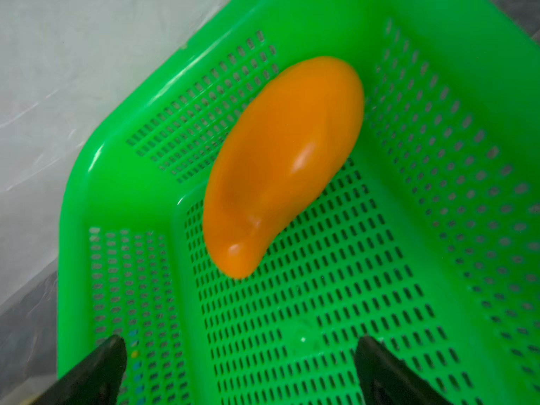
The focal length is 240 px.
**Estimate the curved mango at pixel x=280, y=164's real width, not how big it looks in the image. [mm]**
Looks like 69 millimetres.

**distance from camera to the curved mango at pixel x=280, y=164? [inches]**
5.4 inches or so.

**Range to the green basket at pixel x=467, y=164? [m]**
I'd say 0.110 metres.

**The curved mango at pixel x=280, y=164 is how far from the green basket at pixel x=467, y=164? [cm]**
Roughly 8.8 centimetres.

